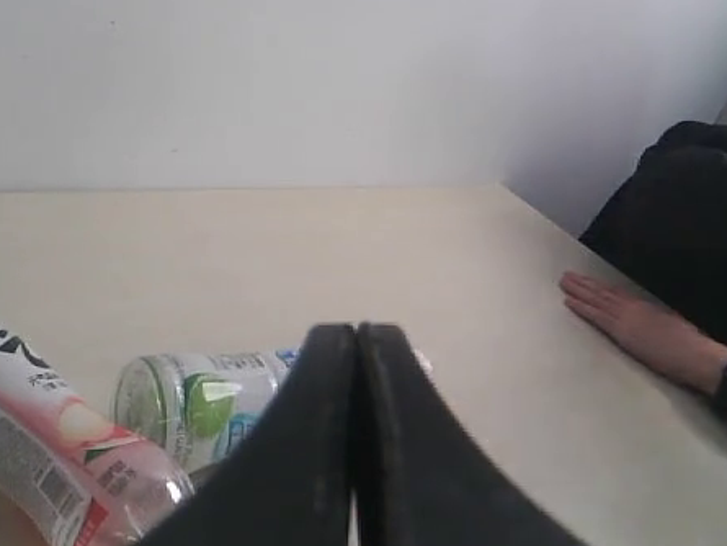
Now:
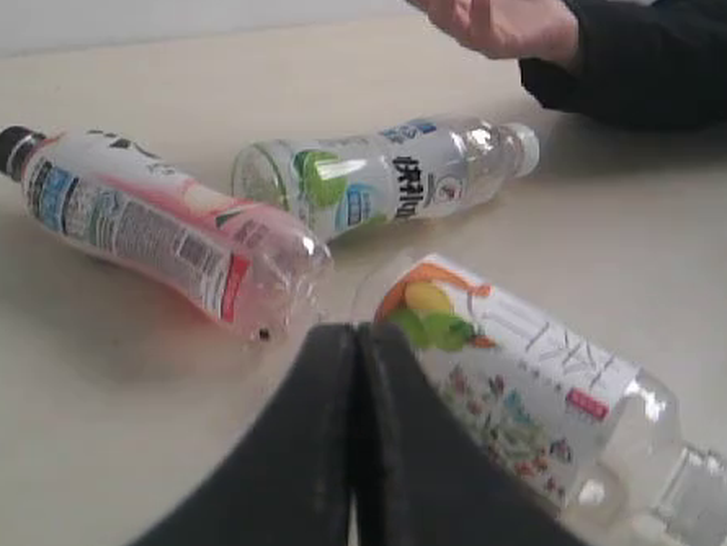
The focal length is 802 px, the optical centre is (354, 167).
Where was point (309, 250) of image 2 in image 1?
[174, 500]
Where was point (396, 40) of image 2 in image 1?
[322, 218]
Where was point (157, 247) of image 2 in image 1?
[19, 473]
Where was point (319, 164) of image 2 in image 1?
[207, 387]
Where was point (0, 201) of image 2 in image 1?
out of view
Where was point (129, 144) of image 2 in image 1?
[17, 347]
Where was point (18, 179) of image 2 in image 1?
out of view
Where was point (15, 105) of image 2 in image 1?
out of view
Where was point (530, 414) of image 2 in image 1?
out of view
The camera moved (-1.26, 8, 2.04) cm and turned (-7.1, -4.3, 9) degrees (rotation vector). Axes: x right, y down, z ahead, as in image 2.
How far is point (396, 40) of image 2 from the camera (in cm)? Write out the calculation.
Match in image 1: (322, 218)
Lens distortion: small
Corrected for the turn = (322, 218) rotated by (7.1, 4.3, -9) degrees = (383, 119)
Disparity in y = 119 - 40 = 79 px
Pixels from centre = 119 - 167 = -48 px
Depth = (focal length * move down - pixels from centre * move ahead) / disparity = (802 * 8 - (-48) * 2.04) / 79 = (6416 - (-97.92)) / 79 = 6513.92 / 79 = 82.5 cm
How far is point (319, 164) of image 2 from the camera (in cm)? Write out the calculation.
Match in image 1: (207, 387)
Lens distortion: small
Corrected for the turn = (207, 387) rotated by (7.1, 4.3, -9) degrees = (299, 297)
Disparity in y = 297 - 164 = 133 px
Pixels from centre = 297 - 167 = 130 px
Depth = (focal length * move down - pixels from centre * move ahead) / disparity = (802 * 8 - 130 * 2.04) / 133 = (6416 - 265.2) / 133 = 6150.8 / 133 = 46.2 cm
